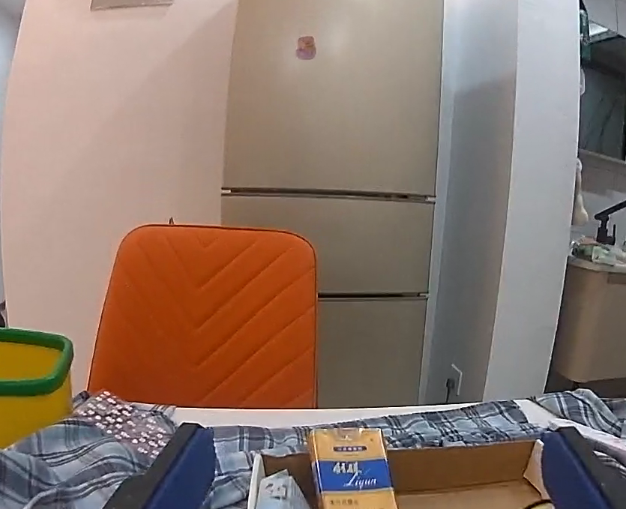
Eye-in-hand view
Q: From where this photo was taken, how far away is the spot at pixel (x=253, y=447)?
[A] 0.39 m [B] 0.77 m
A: A
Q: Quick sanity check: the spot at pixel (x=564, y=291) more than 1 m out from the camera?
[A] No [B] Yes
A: B
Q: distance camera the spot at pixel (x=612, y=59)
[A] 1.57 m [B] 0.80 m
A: A
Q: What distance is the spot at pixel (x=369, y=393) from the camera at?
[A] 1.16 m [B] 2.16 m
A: A
